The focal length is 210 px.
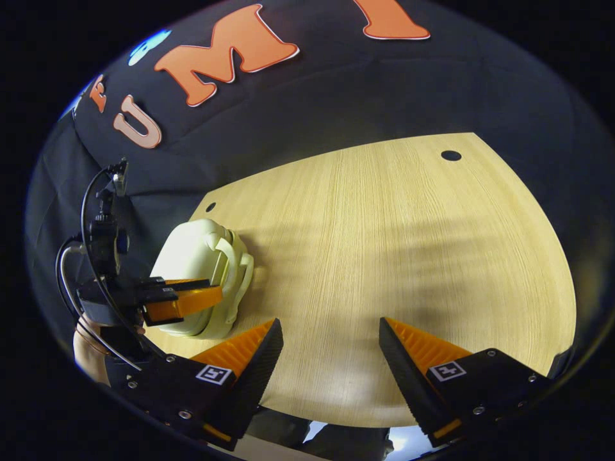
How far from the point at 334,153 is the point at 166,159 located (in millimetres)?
664

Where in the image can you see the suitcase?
[195,262]

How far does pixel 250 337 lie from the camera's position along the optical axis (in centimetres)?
11.6

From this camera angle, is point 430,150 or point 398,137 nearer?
point 430,150

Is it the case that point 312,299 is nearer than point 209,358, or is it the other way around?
point 209,358

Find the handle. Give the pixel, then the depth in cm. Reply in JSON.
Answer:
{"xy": [229, 251], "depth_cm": 36.0}

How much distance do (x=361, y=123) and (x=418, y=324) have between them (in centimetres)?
57.6

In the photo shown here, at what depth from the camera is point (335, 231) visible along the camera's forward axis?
42.4cm

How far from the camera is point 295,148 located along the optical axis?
63.2 centimetres

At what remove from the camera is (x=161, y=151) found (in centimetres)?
60.2

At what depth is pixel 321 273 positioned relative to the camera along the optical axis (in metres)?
0.374

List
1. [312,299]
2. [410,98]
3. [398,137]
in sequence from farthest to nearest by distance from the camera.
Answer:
[398,137]
[410,98]
[312,299]

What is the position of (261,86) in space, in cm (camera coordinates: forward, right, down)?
(40.8, -13.1, -42.9)

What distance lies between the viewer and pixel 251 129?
0.556 metres

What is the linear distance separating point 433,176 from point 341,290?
355 millimetres

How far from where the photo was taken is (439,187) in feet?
1.226

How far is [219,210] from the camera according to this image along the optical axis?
0.728 metres

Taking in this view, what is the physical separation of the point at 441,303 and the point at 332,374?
0.208 metres

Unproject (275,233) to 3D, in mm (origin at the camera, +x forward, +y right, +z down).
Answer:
(501, -78, 8)
